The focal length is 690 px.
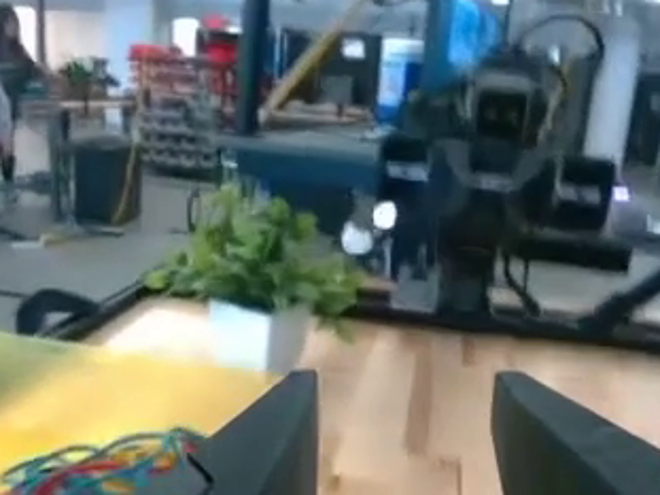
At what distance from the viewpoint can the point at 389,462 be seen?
1.210 feet

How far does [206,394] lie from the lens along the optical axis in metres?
0.404

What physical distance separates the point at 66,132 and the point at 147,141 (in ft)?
1.286

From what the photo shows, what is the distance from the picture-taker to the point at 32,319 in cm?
58.3

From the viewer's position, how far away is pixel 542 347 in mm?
515

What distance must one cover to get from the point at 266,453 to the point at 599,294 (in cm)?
60.3

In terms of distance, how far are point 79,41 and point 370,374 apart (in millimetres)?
3730

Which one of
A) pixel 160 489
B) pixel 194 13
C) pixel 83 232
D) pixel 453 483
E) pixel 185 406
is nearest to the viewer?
pixel 160 489

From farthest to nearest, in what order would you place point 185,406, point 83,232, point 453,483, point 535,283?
1. point 83,232
2. point 535,283
3. point 185,406
4. point 453,483

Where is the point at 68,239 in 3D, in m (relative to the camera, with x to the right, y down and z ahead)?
(-1.115, -0.033, 2.965)

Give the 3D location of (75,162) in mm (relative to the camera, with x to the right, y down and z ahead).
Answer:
(-1170, -387, 3204)

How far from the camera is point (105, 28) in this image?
146.15 inches

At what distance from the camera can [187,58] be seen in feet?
11.254

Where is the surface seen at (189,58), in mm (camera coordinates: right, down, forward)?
(-685, -921, 3429)

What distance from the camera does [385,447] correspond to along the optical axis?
15.03 inches

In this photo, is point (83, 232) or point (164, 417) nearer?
point (164, 417)

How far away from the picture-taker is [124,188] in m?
3.312

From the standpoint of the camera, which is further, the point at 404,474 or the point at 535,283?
the point at 535,283

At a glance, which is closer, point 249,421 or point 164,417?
point 249,421

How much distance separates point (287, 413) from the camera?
3.43 inches

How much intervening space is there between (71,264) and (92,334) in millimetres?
2286

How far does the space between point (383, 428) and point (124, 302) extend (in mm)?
302

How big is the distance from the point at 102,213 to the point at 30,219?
0.318 m
